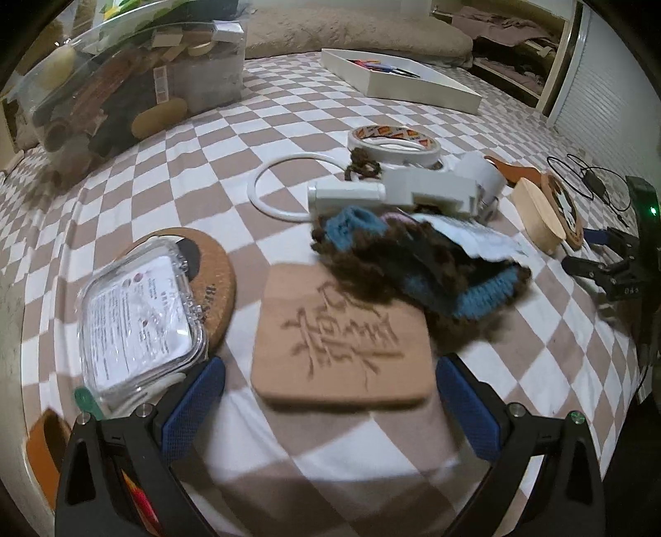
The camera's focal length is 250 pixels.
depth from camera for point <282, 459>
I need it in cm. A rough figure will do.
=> 8
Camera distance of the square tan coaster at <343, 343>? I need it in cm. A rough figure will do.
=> 10
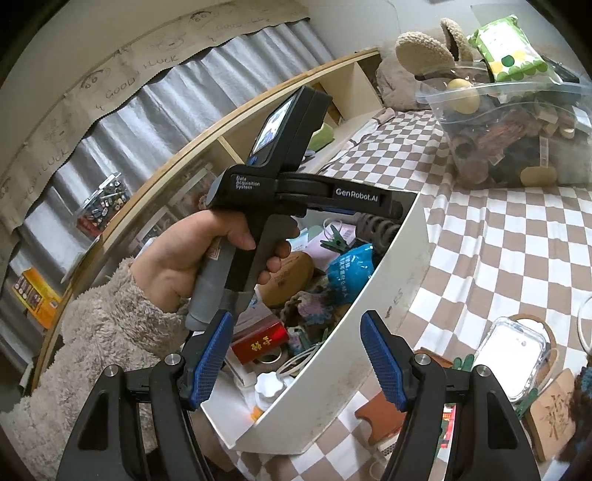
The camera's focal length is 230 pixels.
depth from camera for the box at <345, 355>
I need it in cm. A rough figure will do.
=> 18
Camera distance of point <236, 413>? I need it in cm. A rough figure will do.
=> 20
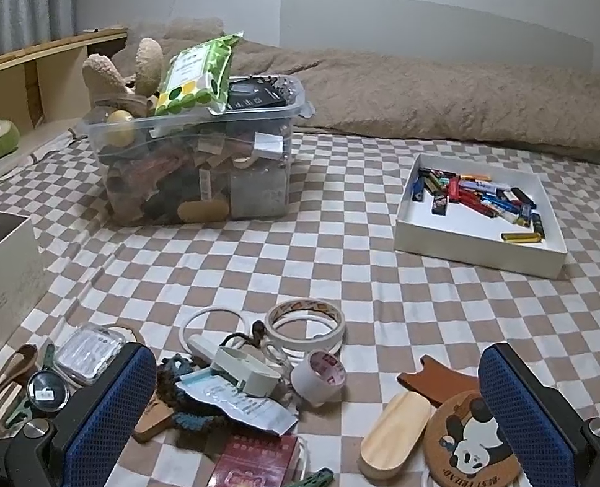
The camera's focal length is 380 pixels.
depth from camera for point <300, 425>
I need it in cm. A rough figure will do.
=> 32
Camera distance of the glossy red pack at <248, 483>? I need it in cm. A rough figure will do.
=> 24
